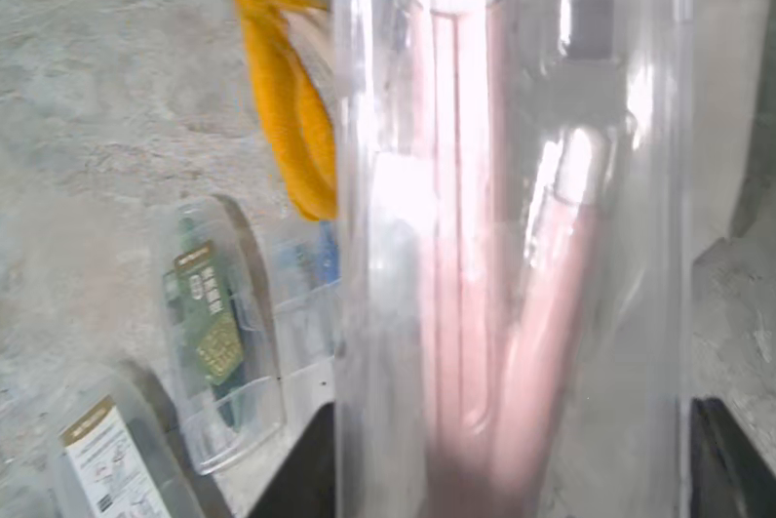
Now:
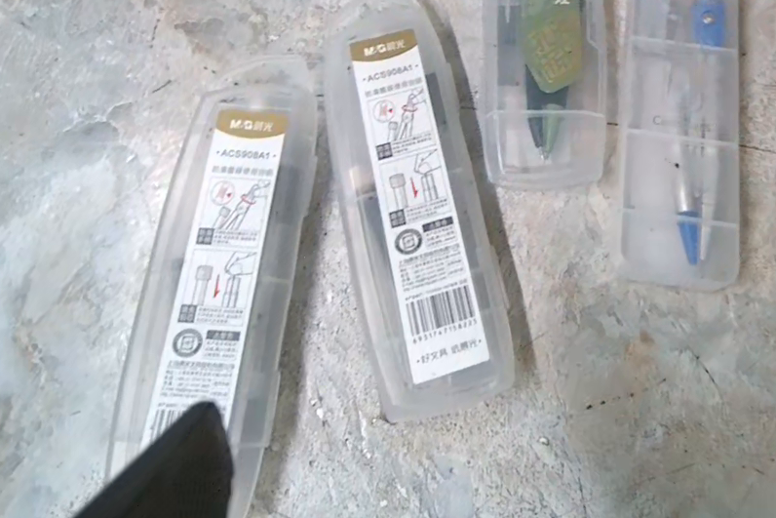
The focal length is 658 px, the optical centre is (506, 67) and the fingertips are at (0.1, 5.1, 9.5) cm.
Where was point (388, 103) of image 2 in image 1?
[101, 464]
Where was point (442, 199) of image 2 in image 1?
[157, 513]
